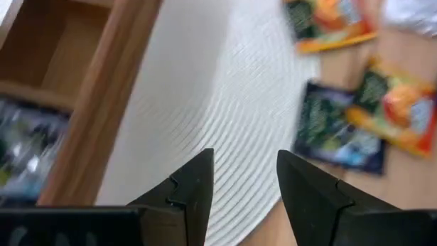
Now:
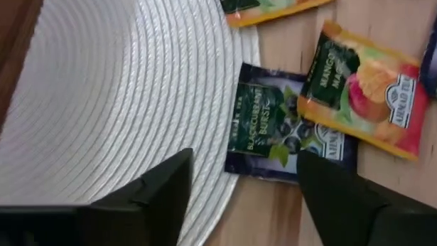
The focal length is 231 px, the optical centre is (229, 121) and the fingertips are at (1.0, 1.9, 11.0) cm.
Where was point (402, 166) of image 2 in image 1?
[418, 162]
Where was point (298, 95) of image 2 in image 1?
[346, 106]
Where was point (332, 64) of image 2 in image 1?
[373, 86]
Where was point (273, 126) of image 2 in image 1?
[327, 127]
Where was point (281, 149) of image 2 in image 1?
[332, 143]
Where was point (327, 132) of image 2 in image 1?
[365, 133]
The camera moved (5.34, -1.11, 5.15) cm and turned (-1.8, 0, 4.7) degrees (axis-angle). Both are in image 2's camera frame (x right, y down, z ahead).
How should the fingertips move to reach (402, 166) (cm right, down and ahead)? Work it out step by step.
In image 1: (418, 162)
Lens distortion: small
Without the rotation = (418, 162) rotated by (1.8, 0, -4.7) degrees = (420, 139)
Shift in y = 139 - 166 = -27 px
Pixels from centre = 139 - 121 = 18 px
Depth = (focal length * move down - pixels from centre * move ahead) / shift = (231 * (-1.11) - 18 * 5.15) / (-27) = (-256.41 - 92.7) / (-27) = -349.11 / (-27) = 12.9 cm
Right of the camera = (x - centre x) * depth / focal length = (402 - 229) * 12.9 / 231 = 9.7 cm
Down from the camera = (y - centre y) * depth / focal length = (166 - 121) * 12.9 / 231 = 2.5 cm
Offset = (right, down, depth) - fingertips = (9.7, 2.5, 12.9) - (1.0, 1.9, 11.0) = (8.7, 0.6, 1.9) cm
Between the fingers? no
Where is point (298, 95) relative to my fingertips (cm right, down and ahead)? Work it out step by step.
In image 1: (346, 106)
Lens distortion: small
Without the rotation = (346, 106) rotated by (1.8, 0, -4.7) degrees = (344, 89)
Shift in x = 344 - 298 = 46 px
Pixels from centre = 344 - 229 = 115 px
Depth = (focal length * move right - pixels from centre * move ahead) / shift = (231 * 5.34 - 115 * 5.15) / 46 = (1233.54 - 592.25) / 46 = 641.29 / 46 = 13.9 cm
Right of the camera = (x - centre x) * depth / focal length = (298 - 229) * 13.9 / 231 = 4.2 cm
Down from the camera = (y - centre y) * depth / focal length = (95 - 121) * 13.9 / 231 = -1.6 cm
Offset = (right, down, depth) - fingertips = (4.2, -1.6, 13.9) - (1.0, 1.9, 11.0) = (3.2, -3.5, 2.9) cm
Between the fingers? no
